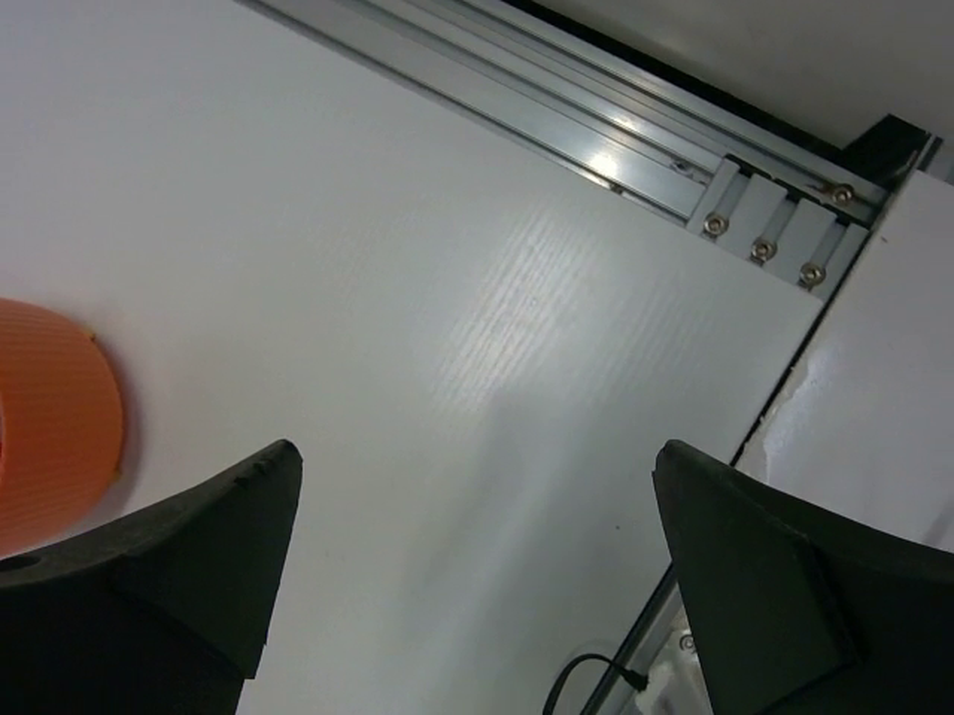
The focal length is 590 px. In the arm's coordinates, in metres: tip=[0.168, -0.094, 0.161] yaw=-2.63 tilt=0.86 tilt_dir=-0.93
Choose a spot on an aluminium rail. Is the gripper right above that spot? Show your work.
Aluminium rail: at (596, 119)
Spot straight below the gripper: (529, 407)
Gap right in the picture ≈ 0.040 m
Gap up in the picture ≈ 0.161 m
Picture right, in the arm's axes = (cos(yaw), sin(yaw)) = (cos(-2.63), sin(-2.63)) = (-0.872, -0.490)
Picture up, in the arm's axes = (-sin(yaw), cos(yaw)) = (0.490, -0.872)
Move = gap right × picture right + gap up × picture up = 0.040 × (-0.872, -0.490) + 0.161 × (0.490, -0.872) = (0.044, -0.160) m
Goal = tip + move = (0.168, -0.094) + (0.044, -0.160) = (0.212, -0.254) m
Distance to move = √(0.044² + (-0.160)²) = 0.166 m
Lined up (within 0.02 m)? 0.166 ≥ 0.02, so no
